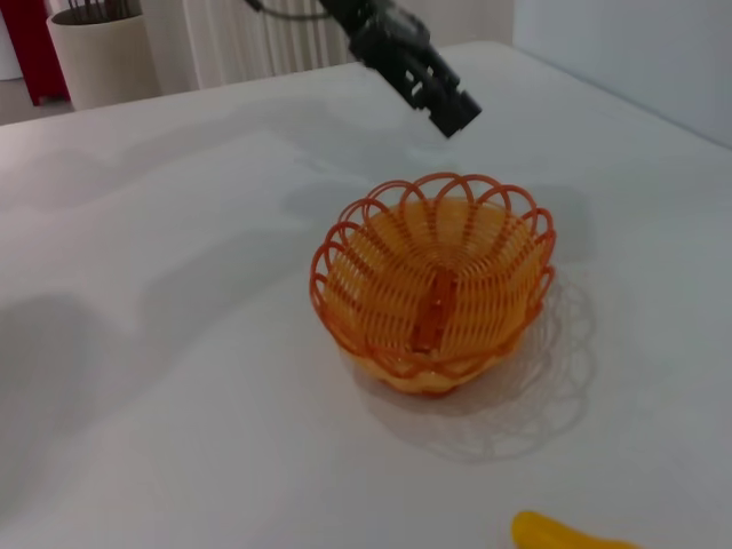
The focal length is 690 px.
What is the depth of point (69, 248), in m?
0.493
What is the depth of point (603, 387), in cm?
33.9
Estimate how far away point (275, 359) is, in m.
0.374
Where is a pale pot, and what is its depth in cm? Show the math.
Pixel: (104, 52)
Endpoints: (59, 60), (148, 40)
Span in pixels = sqrt((148 - 59)^2 + (60 - 40)^2) = 91 px
Actual span ≈ 21.3 cm
Distance from the camera = focal length * actual span / span in pixels = 690 * 21.3 / 91 = 161.5 cm
